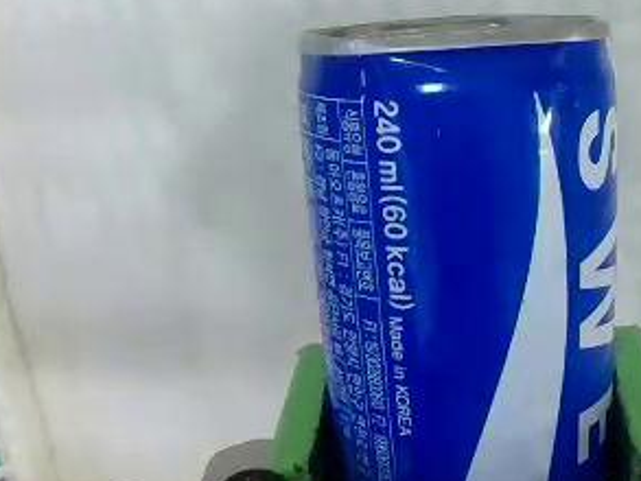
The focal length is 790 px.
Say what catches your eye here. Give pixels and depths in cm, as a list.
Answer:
- blue-and-white can [458, 359]: 11.2 cm

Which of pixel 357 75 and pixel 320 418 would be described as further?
pixel 320 418

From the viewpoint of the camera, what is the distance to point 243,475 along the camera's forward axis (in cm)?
11.5

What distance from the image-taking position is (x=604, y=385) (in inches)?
4.73

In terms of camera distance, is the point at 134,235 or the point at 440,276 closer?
the point at 440,276

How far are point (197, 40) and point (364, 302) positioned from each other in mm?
145

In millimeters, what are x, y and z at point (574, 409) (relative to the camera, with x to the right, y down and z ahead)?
(38, 27, 116)

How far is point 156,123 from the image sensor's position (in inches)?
9.68

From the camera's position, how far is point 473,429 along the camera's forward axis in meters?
0.12

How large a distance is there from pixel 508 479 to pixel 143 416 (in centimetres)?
19.4

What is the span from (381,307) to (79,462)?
22.6 centimetres

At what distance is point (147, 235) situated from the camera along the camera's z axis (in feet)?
0.85

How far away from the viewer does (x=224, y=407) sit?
277 millimetres

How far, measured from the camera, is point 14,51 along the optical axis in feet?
0.81

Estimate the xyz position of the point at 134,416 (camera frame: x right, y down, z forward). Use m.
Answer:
(-0.070, 0.065, 0.285)

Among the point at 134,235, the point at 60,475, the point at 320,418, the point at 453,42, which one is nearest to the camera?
the point at 453,42

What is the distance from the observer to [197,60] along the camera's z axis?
0.24 metres

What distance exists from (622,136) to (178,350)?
6.44 inches
